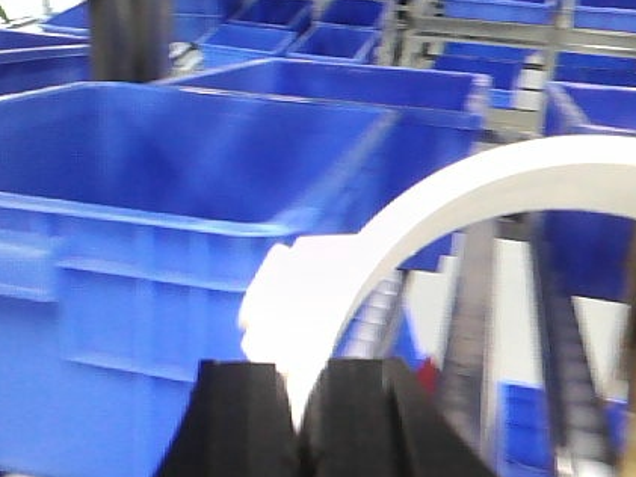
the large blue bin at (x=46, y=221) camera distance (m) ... 0.358
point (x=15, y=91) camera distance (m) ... 0.931
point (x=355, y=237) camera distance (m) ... 0.179
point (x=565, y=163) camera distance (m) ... 0.220
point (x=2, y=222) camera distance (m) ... 0.362
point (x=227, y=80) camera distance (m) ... 0.941
